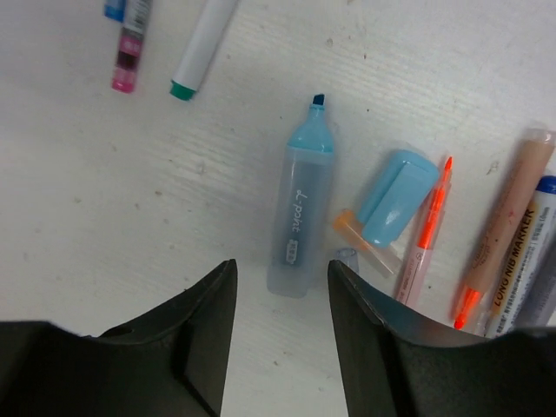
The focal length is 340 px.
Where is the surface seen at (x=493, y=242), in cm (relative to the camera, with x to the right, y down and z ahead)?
(10.0, 1.4, 16.3)

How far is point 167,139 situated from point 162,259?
0.227 ft

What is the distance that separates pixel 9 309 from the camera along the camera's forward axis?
226mm

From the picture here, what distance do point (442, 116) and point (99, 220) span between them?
191mm

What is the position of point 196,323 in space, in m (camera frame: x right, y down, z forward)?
(-0.021, 0.027, 0.083)

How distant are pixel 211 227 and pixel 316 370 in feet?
0.352

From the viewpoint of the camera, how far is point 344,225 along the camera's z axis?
177 mm

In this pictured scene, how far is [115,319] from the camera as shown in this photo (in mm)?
216

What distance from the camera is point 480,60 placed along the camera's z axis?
149 millimetres

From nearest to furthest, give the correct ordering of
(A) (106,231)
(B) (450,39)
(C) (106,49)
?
1. (B) (450,39)
2. (C) (106,49)
3. (A) (106,231)

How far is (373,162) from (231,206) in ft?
0.252

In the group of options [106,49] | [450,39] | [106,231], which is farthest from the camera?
[106,231]

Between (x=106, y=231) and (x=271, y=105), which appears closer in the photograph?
(x=271, y=105)

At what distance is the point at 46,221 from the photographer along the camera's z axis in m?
0.202

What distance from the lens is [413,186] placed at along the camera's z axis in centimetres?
15.3

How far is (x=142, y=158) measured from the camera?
18.2 cm

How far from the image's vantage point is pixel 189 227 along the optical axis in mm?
190

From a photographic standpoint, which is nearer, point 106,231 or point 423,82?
point 423,82

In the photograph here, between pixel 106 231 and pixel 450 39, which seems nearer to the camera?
pixel 450 39

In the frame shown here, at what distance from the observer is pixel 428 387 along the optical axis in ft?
0.181

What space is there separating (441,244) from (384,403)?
4.73 inches

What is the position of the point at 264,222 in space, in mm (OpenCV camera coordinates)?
(-11, 5, 184)
